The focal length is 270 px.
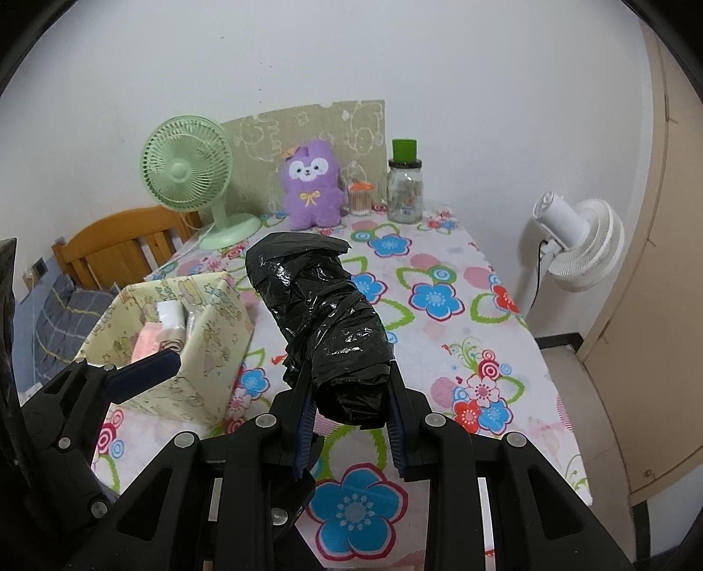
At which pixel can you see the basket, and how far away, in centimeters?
(220, 334), 26.1 centimeters

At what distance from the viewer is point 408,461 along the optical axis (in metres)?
0.07

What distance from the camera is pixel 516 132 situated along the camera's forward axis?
20.72 inches

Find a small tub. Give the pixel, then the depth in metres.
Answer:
[360, 198], 0.608 metres

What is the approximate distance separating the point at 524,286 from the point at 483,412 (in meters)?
0.82

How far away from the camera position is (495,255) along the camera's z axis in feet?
2.56

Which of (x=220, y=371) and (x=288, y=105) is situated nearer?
(x=220, y=371)

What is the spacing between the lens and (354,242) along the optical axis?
0.53 m

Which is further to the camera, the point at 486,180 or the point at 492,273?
the point at 486,180

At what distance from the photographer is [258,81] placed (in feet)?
1.56

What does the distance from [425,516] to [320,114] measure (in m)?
0.75

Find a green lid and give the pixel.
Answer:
(404, 151)

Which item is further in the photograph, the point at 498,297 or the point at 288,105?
the point at 288,105

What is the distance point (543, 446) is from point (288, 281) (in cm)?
28.2

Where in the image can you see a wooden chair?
(109, 246)

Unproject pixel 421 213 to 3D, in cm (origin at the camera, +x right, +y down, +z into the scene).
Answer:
(16.2, -19.8, 57.4)

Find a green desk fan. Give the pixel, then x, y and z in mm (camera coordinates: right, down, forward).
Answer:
(188, 171), at (-314, -254, 416)

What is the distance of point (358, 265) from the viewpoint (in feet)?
1.52

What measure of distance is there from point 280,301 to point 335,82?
639 millimetres

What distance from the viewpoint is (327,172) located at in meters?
0.56

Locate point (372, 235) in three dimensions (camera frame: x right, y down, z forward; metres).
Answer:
(0.048, -0.134, 0.544)

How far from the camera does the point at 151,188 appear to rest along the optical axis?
43.5cm

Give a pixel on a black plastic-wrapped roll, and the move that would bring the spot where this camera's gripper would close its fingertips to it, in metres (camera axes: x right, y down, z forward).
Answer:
(320, 317), offset (-0.013, -0.029, -0.013)
